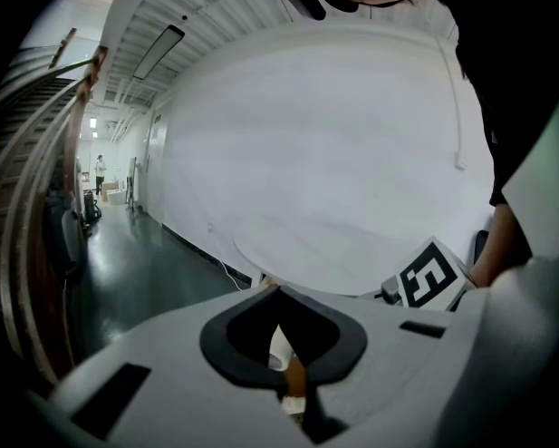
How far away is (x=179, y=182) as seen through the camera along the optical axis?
4.844 ft

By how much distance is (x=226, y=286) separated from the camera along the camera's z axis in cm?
119.8

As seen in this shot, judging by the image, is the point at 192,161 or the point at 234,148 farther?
the point at 192,161

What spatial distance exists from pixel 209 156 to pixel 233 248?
945 mm

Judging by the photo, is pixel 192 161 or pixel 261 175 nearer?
pixel 261 175

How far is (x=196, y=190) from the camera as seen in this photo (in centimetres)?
134.9

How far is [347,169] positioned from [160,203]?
261.1cm

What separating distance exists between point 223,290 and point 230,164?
1.147m

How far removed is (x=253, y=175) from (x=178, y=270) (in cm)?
126.6

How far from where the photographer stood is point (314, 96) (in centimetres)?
72.3

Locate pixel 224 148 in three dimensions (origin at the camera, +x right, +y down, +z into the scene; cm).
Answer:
(-50.7, -69.6, 110.3)

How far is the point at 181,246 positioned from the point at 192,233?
330 millimetres

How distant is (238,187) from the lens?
1104 millimetres

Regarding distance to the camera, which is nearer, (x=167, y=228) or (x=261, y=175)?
(x=261, y=175)

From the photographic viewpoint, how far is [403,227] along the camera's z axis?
663 mm

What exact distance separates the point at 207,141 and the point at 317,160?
45.52 inches

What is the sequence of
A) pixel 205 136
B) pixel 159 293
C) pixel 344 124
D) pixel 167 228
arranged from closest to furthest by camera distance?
pixel 344 124, pixel 159 293, pixel 205 136, pixel 167 228

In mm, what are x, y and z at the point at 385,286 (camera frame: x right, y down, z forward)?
(119, 70, 124)

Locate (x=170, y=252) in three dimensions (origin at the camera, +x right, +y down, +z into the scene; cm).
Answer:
(-137.1, 37.0, 143.7)

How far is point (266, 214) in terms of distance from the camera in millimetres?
1030

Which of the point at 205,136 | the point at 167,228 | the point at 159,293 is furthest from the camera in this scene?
the point at 167,228

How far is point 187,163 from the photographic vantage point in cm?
135.9

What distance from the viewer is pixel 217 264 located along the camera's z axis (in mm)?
1386
